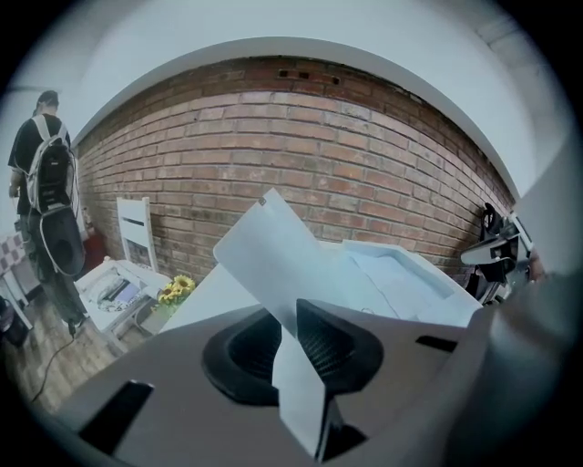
distance from camera to the spot at pixel [340, 168]	441mm
distance from camera to the spot at pixel [332, 241]	532mm
distance from camera to the spot at pixel [373, 187]	453mm
distance from camera to the spot at pixel [207, 174]	466mm
distance from camera to the spot at pixel [236, 121]	399mm
distance from camera to the spot at pixel [389, 282]	299mm
